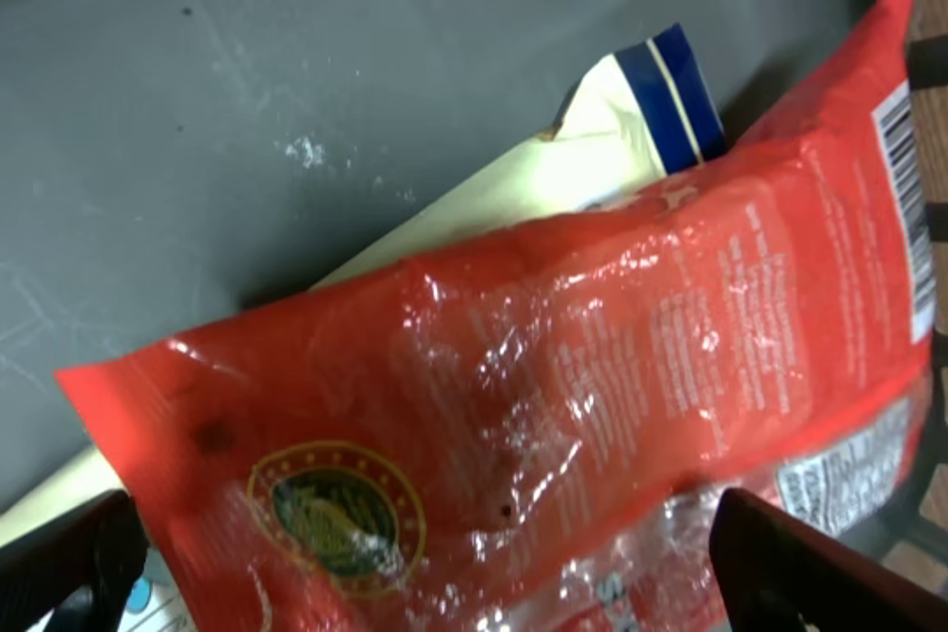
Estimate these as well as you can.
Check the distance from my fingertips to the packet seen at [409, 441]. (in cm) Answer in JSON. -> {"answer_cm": 1.9}
